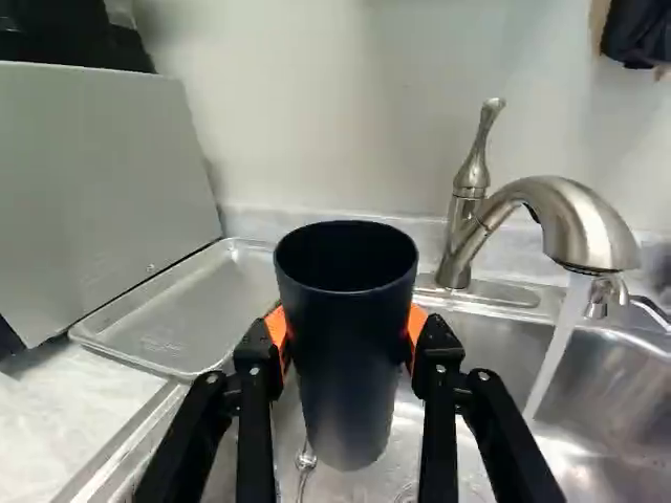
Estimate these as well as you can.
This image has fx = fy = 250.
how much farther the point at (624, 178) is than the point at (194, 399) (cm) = 26.3
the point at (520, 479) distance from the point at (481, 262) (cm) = 43.8
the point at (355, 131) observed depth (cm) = 44.6
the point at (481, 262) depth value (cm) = 46.5
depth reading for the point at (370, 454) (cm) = 17.8
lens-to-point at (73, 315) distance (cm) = 31.5
